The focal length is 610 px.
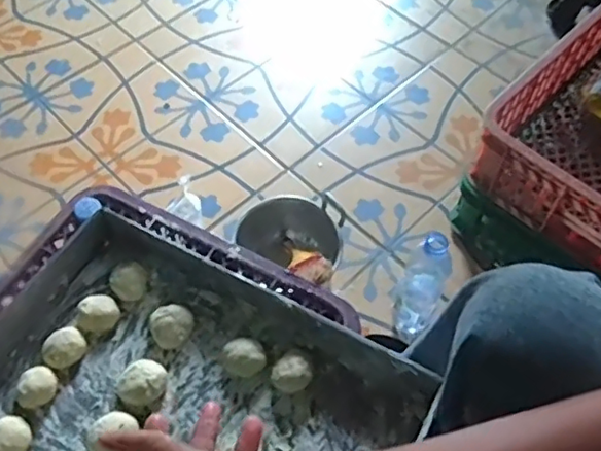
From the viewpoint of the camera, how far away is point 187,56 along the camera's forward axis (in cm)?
136.8

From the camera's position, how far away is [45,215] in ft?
3.599

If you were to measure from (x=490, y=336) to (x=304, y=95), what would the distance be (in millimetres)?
965

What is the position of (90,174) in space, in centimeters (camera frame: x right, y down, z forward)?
(-40.2, -9.7, 116.4)

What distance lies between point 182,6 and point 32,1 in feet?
1.171

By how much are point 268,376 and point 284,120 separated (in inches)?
27.97

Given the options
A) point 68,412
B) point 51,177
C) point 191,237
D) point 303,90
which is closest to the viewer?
point 68,412

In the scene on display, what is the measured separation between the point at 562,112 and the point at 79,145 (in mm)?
913

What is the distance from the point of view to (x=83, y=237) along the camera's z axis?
0.719m

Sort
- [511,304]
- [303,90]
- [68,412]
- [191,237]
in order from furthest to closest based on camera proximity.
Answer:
[303,90] > [191,237] > [68,412] > [511,304]

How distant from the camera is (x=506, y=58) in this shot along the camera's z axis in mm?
1349

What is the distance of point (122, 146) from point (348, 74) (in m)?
0.506

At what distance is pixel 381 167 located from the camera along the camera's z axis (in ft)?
3.937

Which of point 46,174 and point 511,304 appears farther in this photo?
point 46,174

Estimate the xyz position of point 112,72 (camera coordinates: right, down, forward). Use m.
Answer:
(-0.413, -0.336, 1.339)

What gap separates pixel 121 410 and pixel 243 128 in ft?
2.364

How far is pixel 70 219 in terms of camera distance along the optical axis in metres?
0.792

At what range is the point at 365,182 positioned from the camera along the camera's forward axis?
3.836 feet

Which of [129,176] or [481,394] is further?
[129,176]

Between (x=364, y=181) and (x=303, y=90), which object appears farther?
(x=303, y=90)

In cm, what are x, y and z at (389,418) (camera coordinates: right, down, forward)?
(9.3, 20.2, 63.9)

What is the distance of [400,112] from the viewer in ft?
4.170

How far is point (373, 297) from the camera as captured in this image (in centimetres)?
102.2
